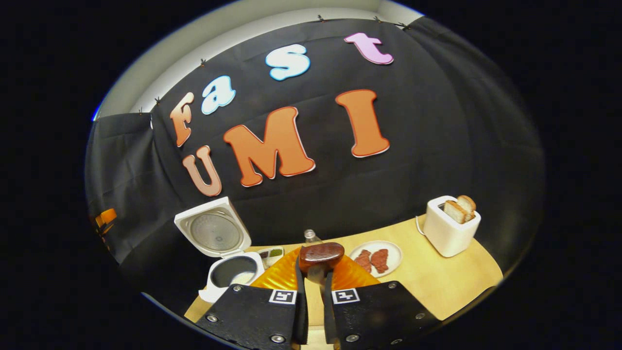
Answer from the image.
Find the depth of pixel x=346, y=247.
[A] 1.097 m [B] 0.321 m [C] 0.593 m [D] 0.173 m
[C] 0.593 m
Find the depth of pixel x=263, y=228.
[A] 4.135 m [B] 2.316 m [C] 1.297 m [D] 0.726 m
[D] 0.726 m
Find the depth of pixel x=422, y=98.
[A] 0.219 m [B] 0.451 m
[B] 0.451 m
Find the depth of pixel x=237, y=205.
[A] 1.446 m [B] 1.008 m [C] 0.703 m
[C] 0.703 m
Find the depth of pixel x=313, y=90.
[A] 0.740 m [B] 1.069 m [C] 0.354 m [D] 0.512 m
[D] 0.512 m
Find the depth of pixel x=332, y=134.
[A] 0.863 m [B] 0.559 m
[B] 0.559 m
